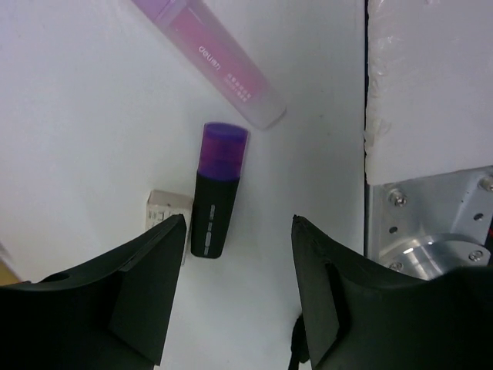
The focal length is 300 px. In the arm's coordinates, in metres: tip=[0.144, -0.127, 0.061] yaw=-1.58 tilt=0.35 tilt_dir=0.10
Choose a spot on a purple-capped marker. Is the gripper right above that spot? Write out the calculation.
Purple-capped marker: at (225, 139)
Going straight down, the gripper lands at: (241, 174)
Offset right in the picture ≈ -0.009 m
Offset up in the picture ≈ 0.026 m
Picture right, in the arm's axes = (cos(yaw), sin(yaw)) = (cos(-1.58), sin(-1.58)) = (-0.009, -1.000)
Picture up, in the arm's axes = (-sin(yaw), cos(yaw)) = (1.000, -0.009)
Move = offset right · picture right + offset up · picture up = -0.009 · (-0.009, -1.000) + 0.026 · (1.000, -0.009) = (0.026, 0.009) m
New position = tip + move = (0.144, -0.127) + (0.026, 0.009) = (0.170, -0.118) m
Length of the move = √(0.026² + 0.009²) = 0.028 m
Lined up (within 0.02 m)? 0.028 ≥ 0.02, so no
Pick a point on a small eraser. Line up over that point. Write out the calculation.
Small eraser: at (165, 204)
Going straight down, the gripper lands at: (241, 174)
Offset right in the picture ≈ -0.051 m
Offset up in the picture ≈ -0.020 m
Picture right, in the arm's axes = (cos(yaw), sin(yaw)) = (cos(-1.58), sin(-1.58)) = (-0.009, -1.000)
Picture up, in the arm's axes = (-sin(yaw), cos(yaw)) = (1.000, -0.009)
Move = offset right · picture right + offset up · picture up = -0.051 · (-0.009, -1.000) + (-0.020) · (1.000, -0.009) = (-0.020, 0.051) m
New position = tip + move = (0.144, -0.127) + (-0.020, 0.051) = (0.124, -0.076) m
Length of the move = √((-0.020)² + 0.051²) = 0.055 m
Lined up before moving (within 0.02 m)? 0.055 ≥ 0.02, so no
